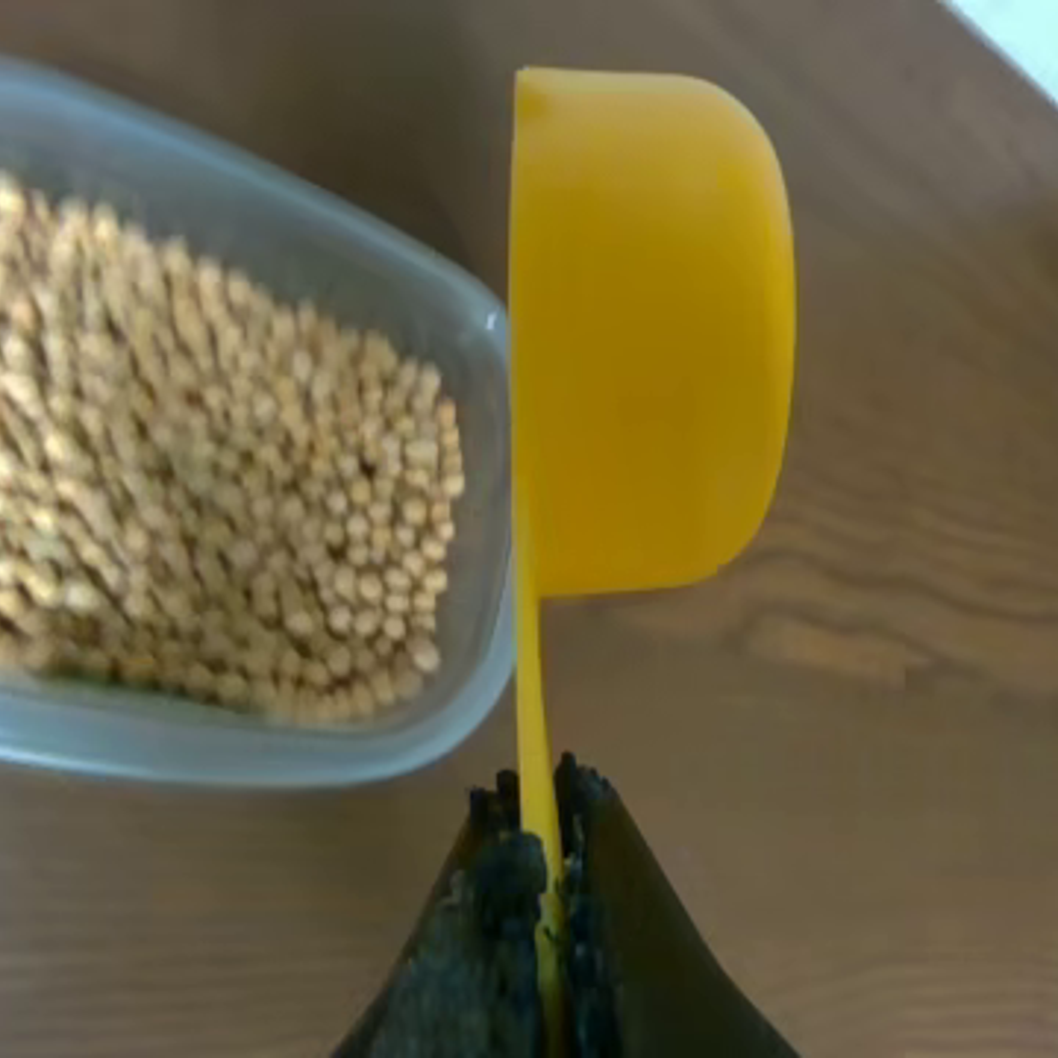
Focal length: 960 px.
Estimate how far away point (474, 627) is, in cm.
22.1
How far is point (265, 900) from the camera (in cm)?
25.6
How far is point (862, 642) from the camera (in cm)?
40.7
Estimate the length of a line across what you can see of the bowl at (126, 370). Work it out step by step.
Physical span: about 12.3 cm
Opposite edges: (7, 759), (200, 133)
Span in pixels = sqrt((200 - 7)^2 + (759 - 133)^2) = 655 px
